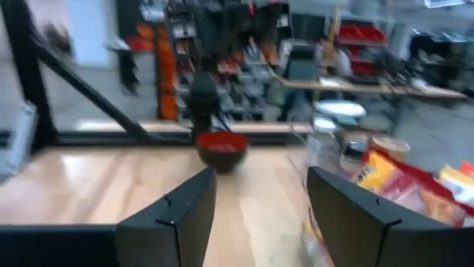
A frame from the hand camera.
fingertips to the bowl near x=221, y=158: 0.37 meters
